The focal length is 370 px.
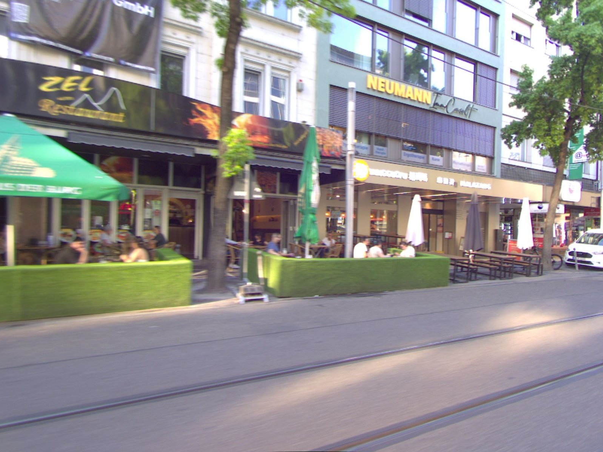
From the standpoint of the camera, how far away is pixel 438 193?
1948cm

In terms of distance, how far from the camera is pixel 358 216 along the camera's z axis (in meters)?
15.8

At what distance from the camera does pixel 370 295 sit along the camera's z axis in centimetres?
855

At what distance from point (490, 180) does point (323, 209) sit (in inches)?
301

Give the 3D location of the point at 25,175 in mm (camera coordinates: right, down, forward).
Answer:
(-4286, -750, 5960)

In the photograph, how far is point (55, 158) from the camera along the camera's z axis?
21.3 feet

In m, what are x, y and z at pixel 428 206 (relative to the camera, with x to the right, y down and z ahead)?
(6.96, -1.03, 20.04)

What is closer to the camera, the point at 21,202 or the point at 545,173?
the point at 21,202

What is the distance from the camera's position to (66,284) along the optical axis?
6382mm

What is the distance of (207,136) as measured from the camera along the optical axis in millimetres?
10542

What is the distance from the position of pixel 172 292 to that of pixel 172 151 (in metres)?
4.25

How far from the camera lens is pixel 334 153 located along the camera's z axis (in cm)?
1256

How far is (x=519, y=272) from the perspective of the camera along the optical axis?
13253 millimetres

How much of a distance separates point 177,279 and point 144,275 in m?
0.61

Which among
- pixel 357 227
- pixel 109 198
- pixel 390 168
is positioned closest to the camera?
pixel 109 198

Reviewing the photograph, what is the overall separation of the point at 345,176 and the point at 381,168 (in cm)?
210

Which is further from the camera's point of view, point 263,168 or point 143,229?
point 263,168

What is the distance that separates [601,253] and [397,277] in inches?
476

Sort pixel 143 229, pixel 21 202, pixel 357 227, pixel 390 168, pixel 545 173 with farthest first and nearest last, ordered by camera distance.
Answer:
pixel 545 173 → pixel 357 227 → pixel 390 168 → pixel 143 229 → pixel 21 202

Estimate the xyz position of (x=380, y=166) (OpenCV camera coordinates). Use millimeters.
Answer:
(2863, -2056, 13236)

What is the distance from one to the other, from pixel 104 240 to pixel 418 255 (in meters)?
8.86

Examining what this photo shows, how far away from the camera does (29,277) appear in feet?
20.0

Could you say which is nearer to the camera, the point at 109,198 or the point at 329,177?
the point at 109,198
